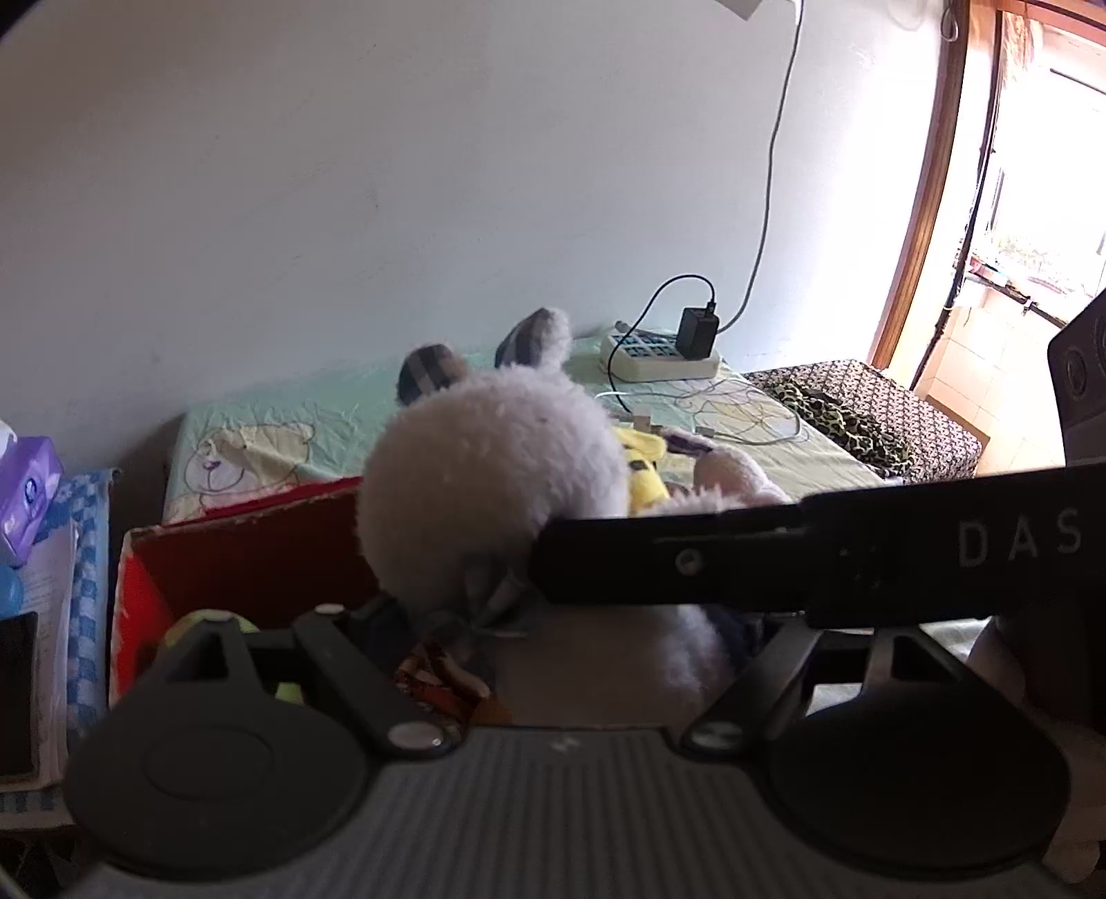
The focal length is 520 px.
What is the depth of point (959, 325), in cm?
205.4
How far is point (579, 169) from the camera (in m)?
0.62
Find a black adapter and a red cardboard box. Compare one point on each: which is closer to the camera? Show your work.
Black adapter: pixel (697, 332), depth ~ 65.5 cm
Red cardboard box: pixel (285, 554), depth ~ 24.7 cm
Depths: 24.7 < 65.5
Closer: red cardboard box
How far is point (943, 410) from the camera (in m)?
2.25
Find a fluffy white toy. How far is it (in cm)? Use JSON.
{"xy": [485, 457], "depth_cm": 10.3}
